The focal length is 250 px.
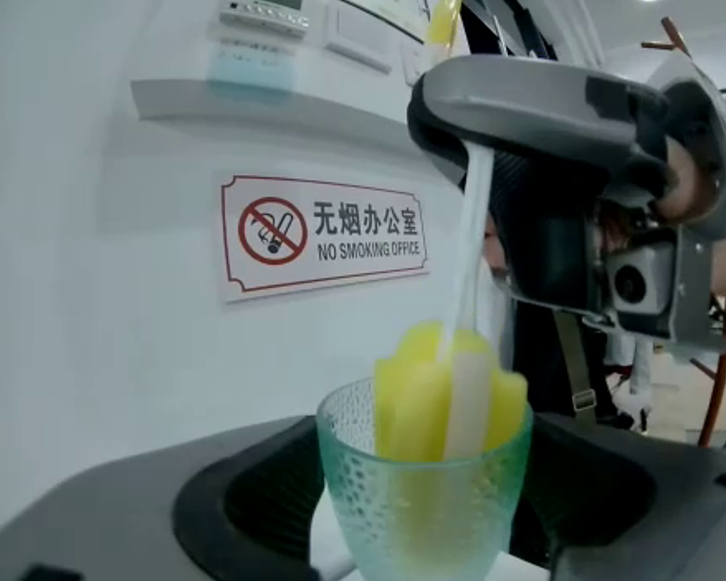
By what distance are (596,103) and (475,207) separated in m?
0.058

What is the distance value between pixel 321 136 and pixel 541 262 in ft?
0.881

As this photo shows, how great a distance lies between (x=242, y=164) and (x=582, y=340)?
49.6 centimetres

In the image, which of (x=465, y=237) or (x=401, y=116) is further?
(x=401, y=116)

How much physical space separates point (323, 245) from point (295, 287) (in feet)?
0.174

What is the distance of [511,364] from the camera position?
38.5 centimetres

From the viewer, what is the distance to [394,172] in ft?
1.048

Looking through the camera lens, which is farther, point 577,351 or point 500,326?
point 500,326

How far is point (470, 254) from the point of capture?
79 mm

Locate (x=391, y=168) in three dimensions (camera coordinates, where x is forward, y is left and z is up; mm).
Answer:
(317, -33, 166)

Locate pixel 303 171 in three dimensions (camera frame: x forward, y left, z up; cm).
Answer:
(25.5, 6.7, 12.6)

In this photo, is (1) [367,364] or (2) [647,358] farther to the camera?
(2) [647,358]

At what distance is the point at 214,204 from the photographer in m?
0.212

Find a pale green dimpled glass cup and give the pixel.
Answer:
(427, 520)

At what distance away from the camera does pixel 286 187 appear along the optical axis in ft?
0.808

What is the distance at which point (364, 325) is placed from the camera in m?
0.290

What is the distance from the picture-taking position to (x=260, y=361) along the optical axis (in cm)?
23.0

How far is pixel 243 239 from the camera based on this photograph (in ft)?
0.739
